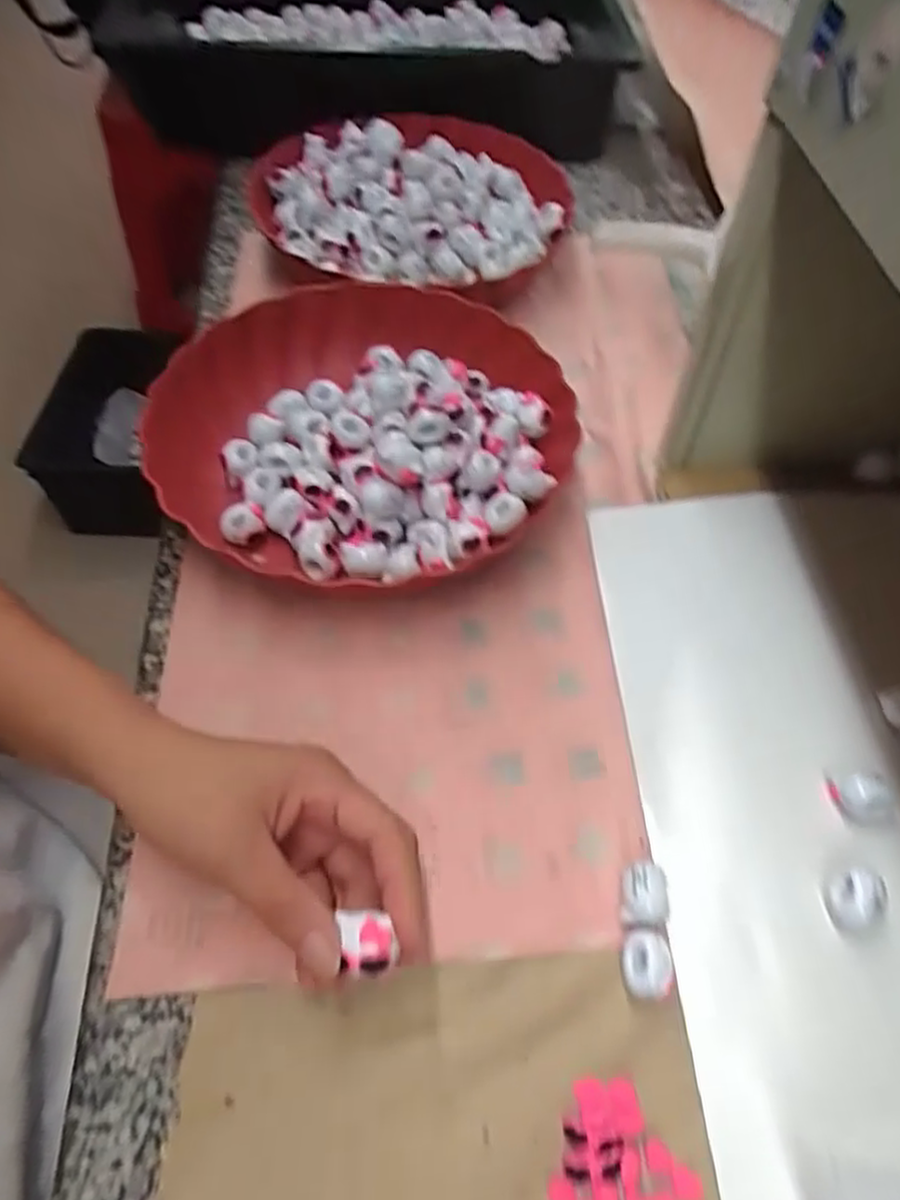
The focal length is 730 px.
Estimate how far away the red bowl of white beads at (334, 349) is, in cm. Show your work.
Opposite edges: (154, 496), (543, 348)
Physical span ≈ 25.9 cm
Span in the image = √((543 − 154)² + (496 − 348)²) = 416 px
Distance = focal length × physical span / span in the image = 730 × 25.9 / 416 = 45.4 cm
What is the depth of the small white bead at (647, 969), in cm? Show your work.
Opposite edges: (647, 929), (647, 1000)
Physical span ≈ 3.0 cm
Span in the image = 1000 − 929 = 71 px
Distance = focal length × physical span / span in the image = 730 × 3.0 / 71 = 30.8 cm
